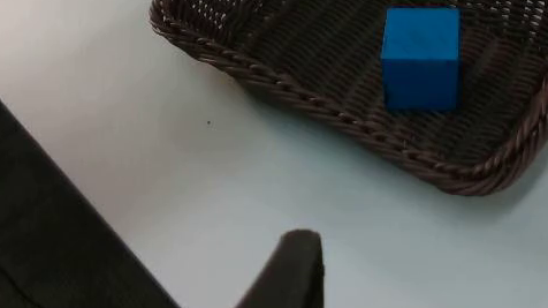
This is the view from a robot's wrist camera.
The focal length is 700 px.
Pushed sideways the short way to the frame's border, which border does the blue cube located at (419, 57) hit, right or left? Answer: right
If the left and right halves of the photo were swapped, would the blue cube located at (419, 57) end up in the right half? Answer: no
